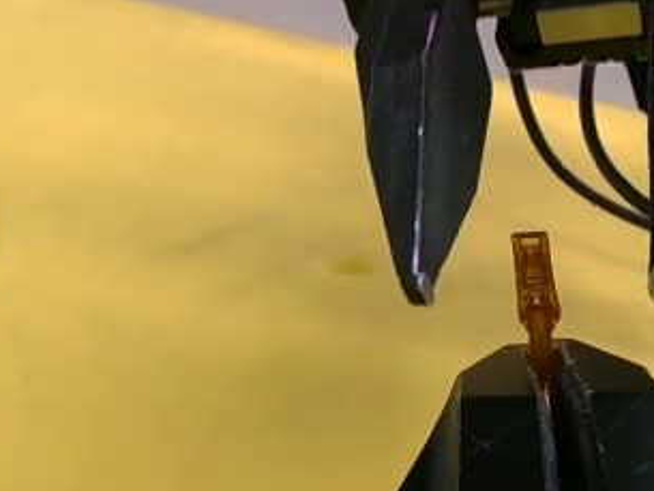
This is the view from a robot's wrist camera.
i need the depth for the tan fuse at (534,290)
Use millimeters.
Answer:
approximately 94 millimeters
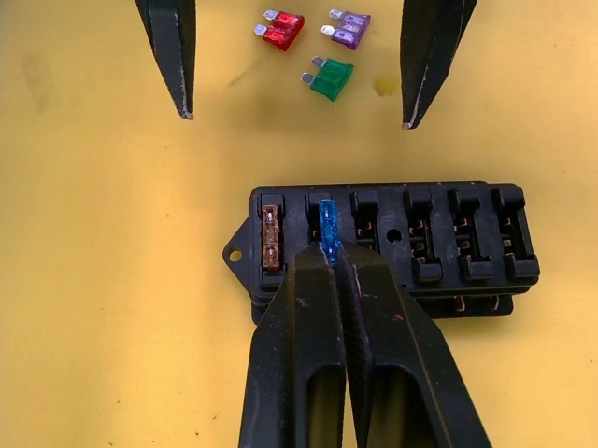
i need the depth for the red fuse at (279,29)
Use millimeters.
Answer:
approximately 165 millimeters
